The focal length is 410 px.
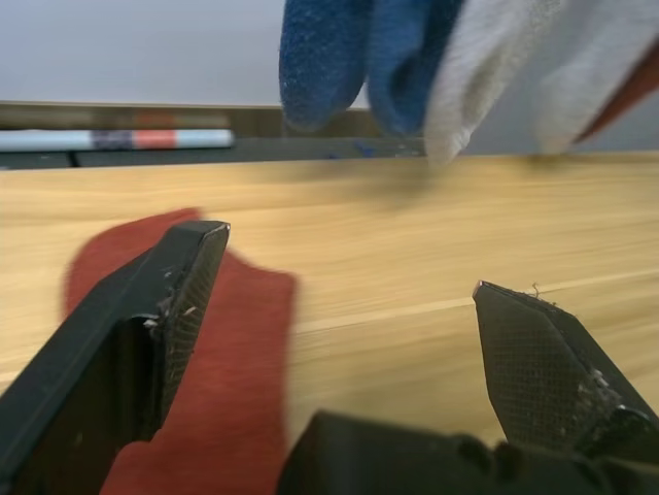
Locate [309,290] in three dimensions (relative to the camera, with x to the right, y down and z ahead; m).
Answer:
(-0.010, 0.022, 0.211)

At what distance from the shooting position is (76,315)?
6.3 cm

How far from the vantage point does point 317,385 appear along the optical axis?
17.8 cm

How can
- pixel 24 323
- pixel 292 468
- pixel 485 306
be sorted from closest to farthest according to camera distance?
pixel 292 468 → pixel 485 306 → pixel 24 323

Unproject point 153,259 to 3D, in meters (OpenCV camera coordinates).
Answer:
(-0.032, 0.002, 0.074)

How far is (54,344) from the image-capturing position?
0.06 metres

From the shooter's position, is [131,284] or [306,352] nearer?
[131,284]

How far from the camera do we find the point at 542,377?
0.253ft

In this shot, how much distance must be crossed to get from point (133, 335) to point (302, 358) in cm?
13.0

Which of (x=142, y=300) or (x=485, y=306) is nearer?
(x=142, y=300)

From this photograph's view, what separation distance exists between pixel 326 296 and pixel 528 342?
135 millimetres

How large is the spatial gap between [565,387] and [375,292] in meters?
0.15

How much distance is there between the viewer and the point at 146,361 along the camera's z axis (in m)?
0.06

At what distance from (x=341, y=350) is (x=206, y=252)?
124 mm

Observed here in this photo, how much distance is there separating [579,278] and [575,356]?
0.720ft

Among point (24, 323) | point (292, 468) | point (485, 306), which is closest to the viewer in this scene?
point (292, 468)

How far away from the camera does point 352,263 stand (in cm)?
22.9

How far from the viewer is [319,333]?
0.643 feet

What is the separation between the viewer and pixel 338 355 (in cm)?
19.0

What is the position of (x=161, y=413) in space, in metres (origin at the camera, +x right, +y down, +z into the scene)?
(-0.029, 0.029, 0.071)

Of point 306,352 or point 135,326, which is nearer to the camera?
point 135,326

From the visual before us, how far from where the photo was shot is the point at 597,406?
6.4cm
